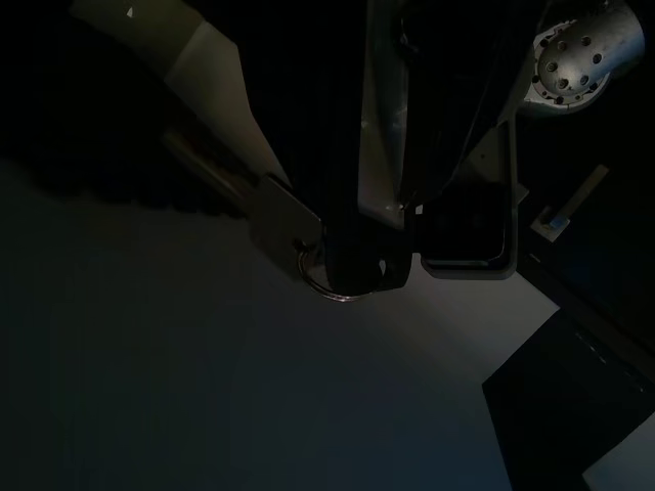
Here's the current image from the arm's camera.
Okay, how far behind point (335, 287) does point (507, 235) sit (centimeters)? 7.3 centimetres
Which of these is closer to the viewer: point (591, 86) or point (411, 194)? Point (411, 194)
Which is further into the scene, point (543, 88) or point (500, 181)? Point (543, 88)
what depth is point (483, 277) at
[centimeters] 19.3 centimetres
Please compute the straight-line distance between point (411, 194) and point (543, 88). [centimeters] 32.7 centimetres
